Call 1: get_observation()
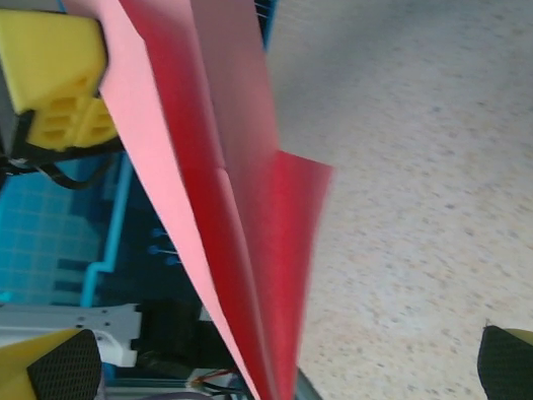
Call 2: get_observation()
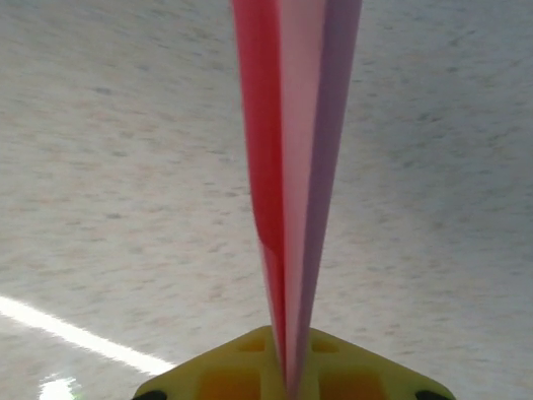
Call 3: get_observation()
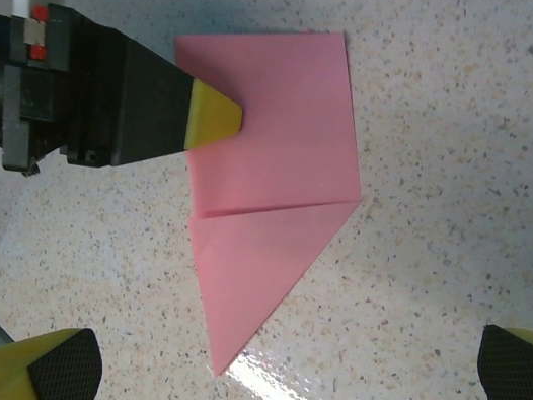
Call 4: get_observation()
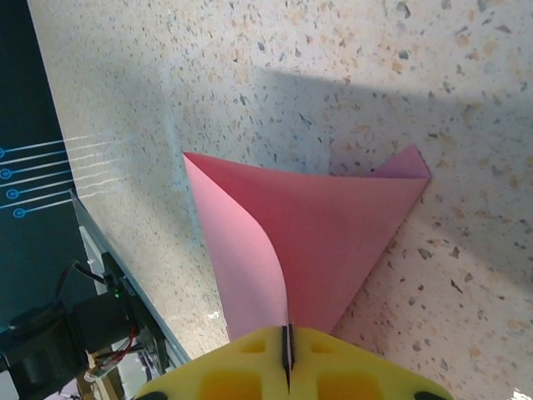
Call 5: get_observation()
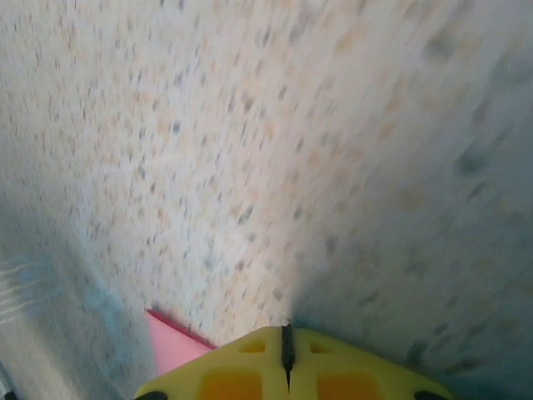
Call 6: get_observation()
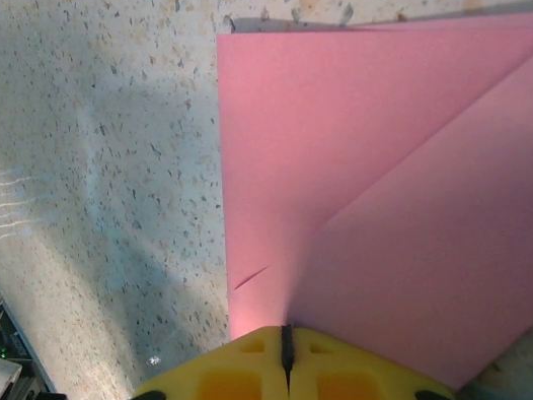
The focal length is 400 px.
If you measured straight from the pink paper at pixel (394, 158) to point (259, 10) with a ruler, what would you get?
0.04 metres
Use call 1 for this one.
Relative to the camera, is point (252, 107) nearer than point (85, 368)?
No
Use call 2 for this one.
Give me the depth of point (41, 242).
0.24 metres
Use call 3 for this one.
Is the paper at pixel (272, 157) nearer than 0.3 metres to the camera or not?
Yes
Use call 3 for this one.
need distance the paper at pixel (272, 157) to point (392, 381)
0.13 metres
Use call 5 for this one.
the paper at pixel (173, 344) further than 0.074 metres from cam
Yes
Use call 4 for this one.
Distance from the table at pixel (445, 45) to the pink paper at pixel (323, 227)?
0.06 metres
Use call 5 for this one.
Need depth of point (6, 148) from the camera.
0.26 metres
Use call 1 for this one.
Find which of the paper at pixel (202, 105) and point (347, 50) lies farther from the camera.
Point (347, 50)
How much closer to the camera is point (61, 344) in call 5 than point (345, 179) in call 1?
0.11 metres
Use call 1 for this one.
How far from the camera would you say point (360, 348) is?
0.31 metres
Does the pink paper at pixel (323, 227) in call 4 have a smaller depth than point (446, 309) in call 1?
Yes
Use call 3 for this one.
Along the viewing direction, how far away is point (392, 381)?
0.18 metres
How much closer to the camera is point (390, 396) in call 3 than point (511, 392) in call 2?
0.06 metres
